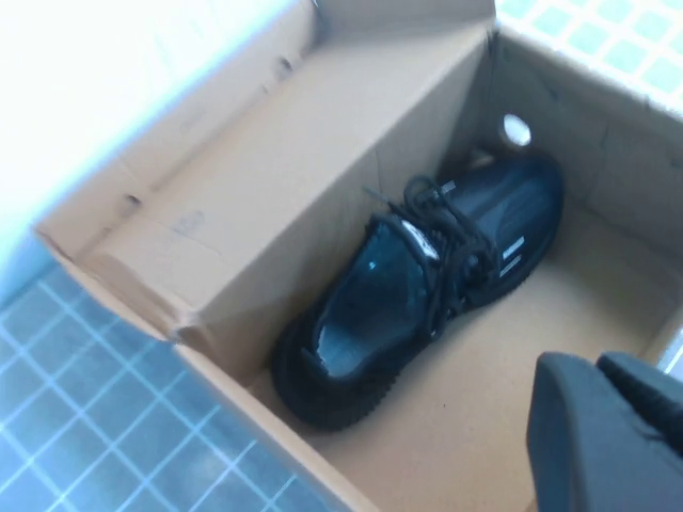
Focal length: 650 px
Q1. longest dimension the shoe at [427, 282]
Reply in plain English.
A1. I'd guess 0.270 metres.

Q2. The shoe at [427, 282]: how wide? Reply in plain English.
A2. About 0.091 metres.

